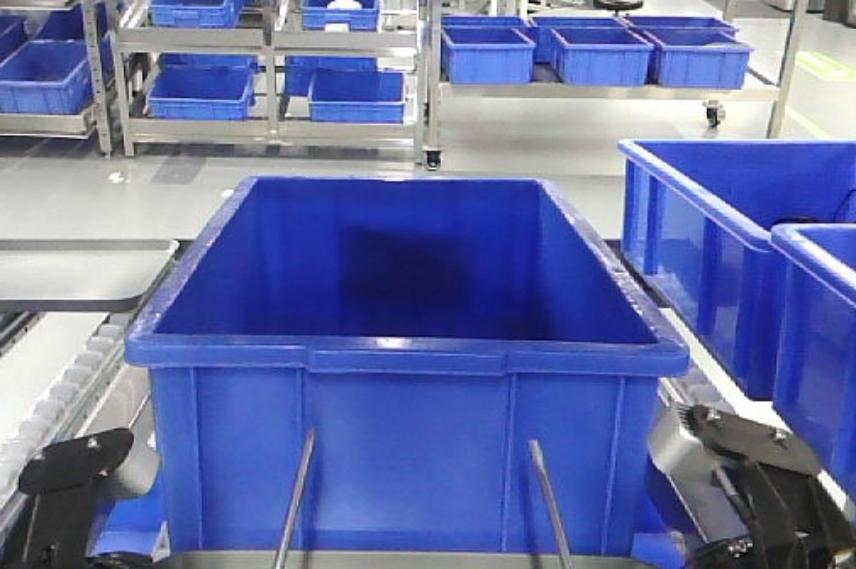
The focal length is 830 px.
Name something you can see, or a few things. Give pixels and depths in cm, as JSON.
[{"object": "blue bin", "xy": [699, 231], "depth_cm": 92.8}]
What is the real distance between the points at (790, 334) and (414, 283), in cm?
41.5
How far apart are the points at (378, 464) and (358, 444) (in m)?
0.020
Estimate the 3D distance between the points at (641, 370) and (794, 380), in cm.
29.2
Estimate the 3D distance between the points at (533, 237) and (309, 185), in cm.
26.3
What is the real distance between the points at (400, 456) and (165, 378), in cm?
16.1
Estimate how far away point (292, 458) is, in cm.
55.1
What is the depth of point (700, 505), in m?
0.610
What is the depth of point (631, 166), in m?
1.131
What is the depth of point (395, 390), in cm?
53.8
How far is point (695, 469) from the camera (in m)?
0.349
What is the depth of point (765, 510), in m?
0.328
